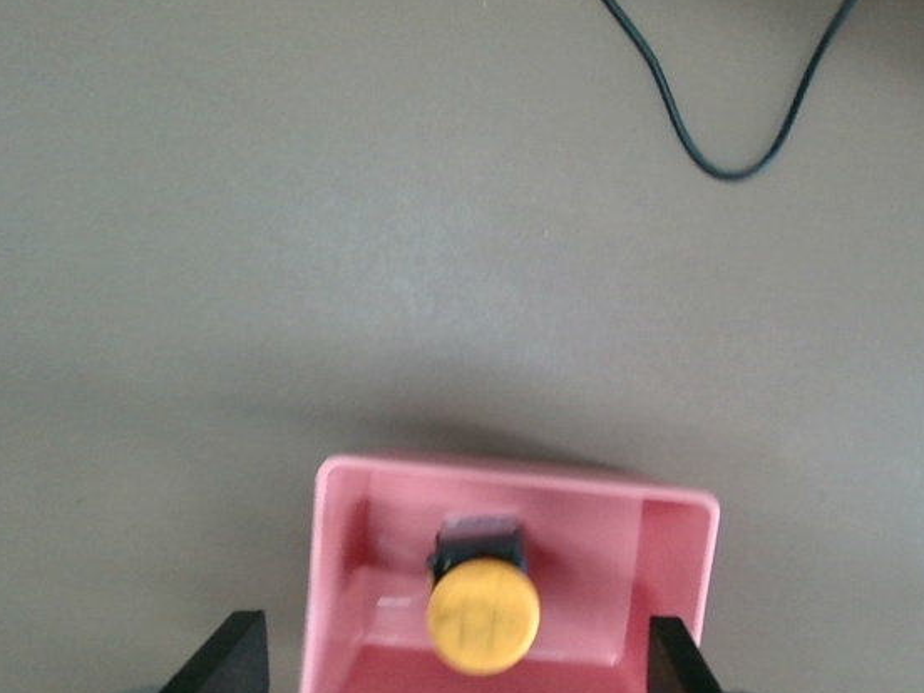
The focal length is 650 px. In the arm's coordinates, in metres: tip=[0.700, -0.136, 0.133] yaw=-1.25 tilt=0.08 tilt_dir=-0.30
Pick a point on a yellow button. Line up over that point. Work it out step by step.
Yellow button: pixel (486, 601)
Where the gripper would land: (465, 559)
Offset right in the image ≈ 0.007 m
Offset up in the image ≈ -0.014 m
Image right, in the arm's axes = (cos(yaw), sin(yaw)) = (cos(-1.25), sin(-1.25)) = (0.315, -0.949)
Image up, in the arm's axes = (-sin(yaw), cos(yaw)) = (0.949, 0.315)
Move = offset right × image right + offset up × image up = 0.007 × (0.315, -0.949) + (-0.014) × (0.949, 0.315) = (-0.011, -0.011) m
Goal = tip + move = (0.700, -0.136) + (-0.011, -0.011) = (0.689, -0.147) m
Distance to move = √((-0.011)² + (-0.011)²) = 0.016 m
Lined up before moving (within 0.02 m)? 0.016 < 0.02, so yes
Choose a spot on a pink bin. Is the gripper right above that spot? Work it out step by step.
Pink bin: pixel (620, 548)
Where the gripper would land: (465, 559)
Offset right in the image ≈ 0.072 m
Offset up in the image ≈ -0.020 m
Image right, in the arm's axes = (cos(yaw), sin(yaw)) = (cos(-1.25), sin(-1.25)) = (0.315, -0.949)
Image up, in the arm's axes = (-sin(yaw), cos(yaw)) = (0.949, 0.315)
Move = offset right × image right + offset up × image up = 0.072 × (0.315, -0.949) + (-0.020) × (0.949, 0.315) = (0.004, -0.075) m
Goal = tip + move = (0.700, -0.136) + (0.004, -0.075) = (0.704, -0.211) m
Distance to move = √(0.004² + (-0.075)²) = 0.075 m
Lined up (within 0.02 m)? 0.075 ≥ 0.02, so no
